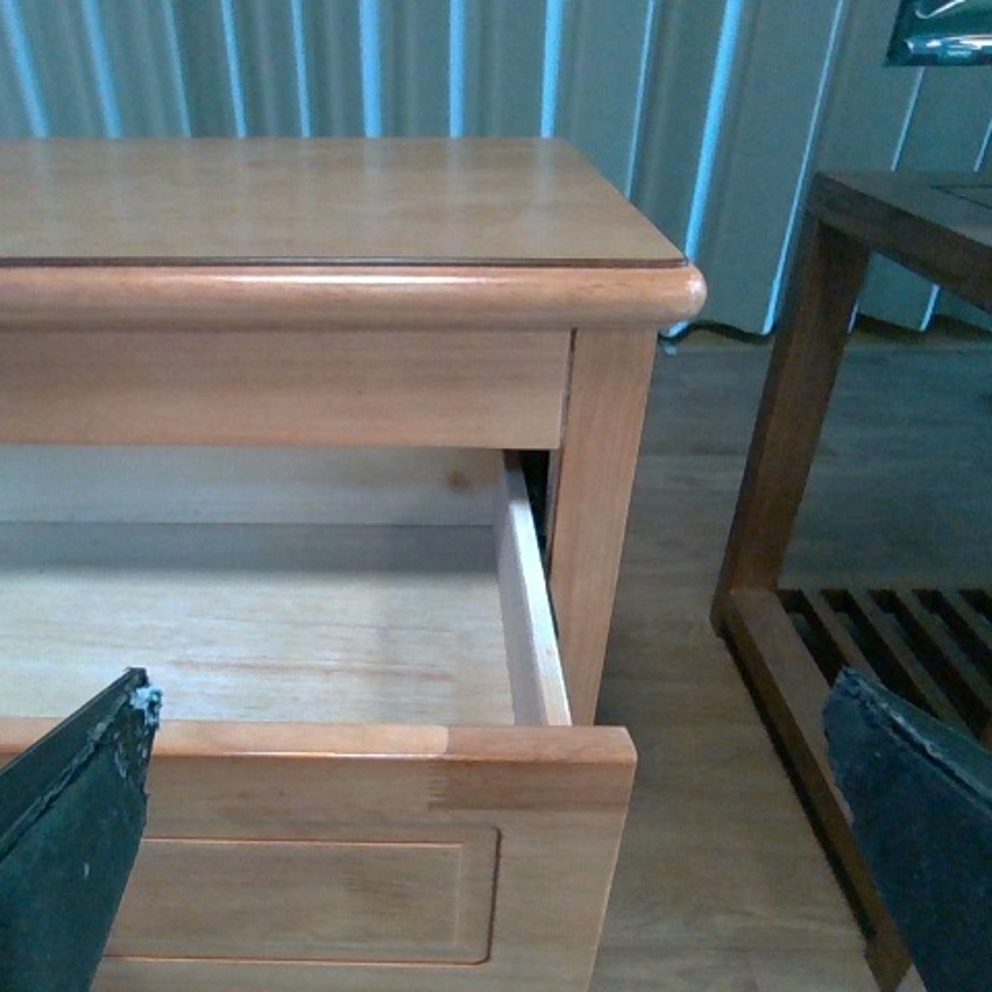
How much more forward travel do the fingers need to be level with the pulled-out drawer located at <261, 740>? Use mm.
102 mm

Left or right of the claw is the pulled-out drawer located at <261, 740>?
left

